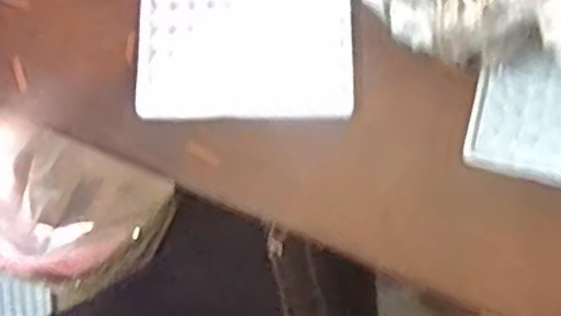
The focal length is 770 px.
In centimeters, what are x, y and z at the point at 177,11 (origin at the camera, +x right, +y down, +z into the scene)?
(-6.5, -9.2, 48.0)

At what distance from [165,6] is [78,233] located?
1.812 feet

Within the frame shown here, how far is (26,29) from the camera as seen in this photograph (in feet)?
1.583

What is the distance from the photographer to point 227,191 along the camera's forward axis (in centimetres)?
46.8

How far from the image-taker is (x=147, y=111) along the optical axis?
0.465m

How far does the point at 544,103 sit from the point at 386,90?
0.314 ft

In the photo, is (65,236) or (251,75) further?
(65,236)

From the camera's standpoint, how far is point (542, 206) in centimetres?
44.1

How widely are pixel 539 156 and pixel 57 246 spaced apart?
66.8 cm

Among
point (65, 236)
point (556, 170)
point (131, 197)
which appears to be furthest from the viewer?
point (131, 197)

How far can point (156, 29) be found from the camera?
1.563 ft

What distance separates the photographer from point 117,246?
2.827 feet

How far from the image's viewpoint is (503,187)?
0.446 metres

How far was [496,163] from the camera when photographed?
17.52 inches

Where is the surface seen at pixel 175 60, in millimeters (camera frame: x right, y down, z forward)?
(-65, -61, 474)

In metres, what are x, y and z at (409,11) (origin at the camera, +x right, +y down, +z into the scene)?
(0.072, -0.082, 0.424)

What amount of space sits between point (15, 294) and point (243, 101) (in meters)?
0.534

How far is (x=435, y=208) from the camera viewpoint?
0.453 meters

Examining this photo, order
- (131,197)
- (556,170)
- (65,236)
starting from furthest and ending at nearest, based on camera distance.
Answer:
(131,197), (65,236), (556,170)

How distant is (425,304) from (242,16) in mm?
767

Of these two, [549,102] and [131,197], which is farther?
[131,197]

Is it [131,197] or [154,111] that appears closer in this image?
[154,111]

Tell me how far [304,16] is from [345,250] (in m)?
0.147
